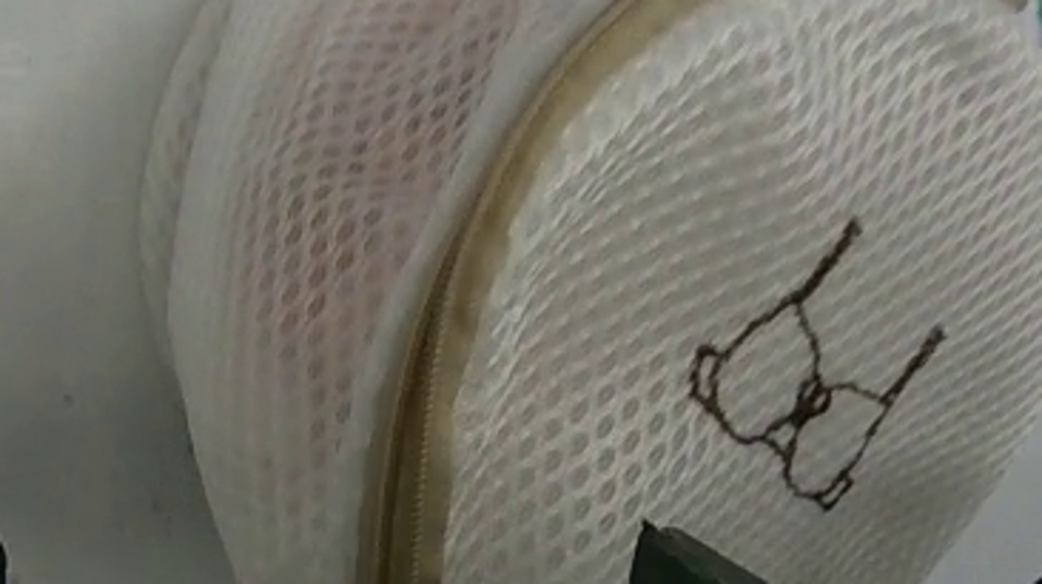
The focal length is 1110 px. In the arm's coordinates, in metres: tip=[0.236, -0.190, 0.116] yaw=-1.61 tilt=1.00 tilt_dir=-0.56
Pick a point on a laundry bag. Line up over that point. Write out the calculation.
Laundry bag: at (567, 215)
Spot straight below the gripper: (308, 542)
Gap right in the picture ≈ 0.021 m
Gap up in the picture ≈ 0.045 m
Picture right, in the arm's axes = (cos(yaw), sin(yaw)) = (cos(-1.61), sin(-1.61)) = (-0.039, -0.999)
Picture up, in the arm's axes = (-sin(yaw), cos(yaw)) = (0.999, -0.039)
Move = gap right · picture right + gap up · picture up = 0.021 · (-0.039, -0.999) + 0.045 · (0.999, -0.039) = (0.044, -0.023) m
Goal = tip + move = (0.236, -0.190) + (0.044, -0.023) = (0.280, -0.213) m
Length of the move = √(0.044² + (-0.023)²) = 0.050 m
Lined up to begin with (within 0.02 m)? 0.050 ≥ 0.02, so no
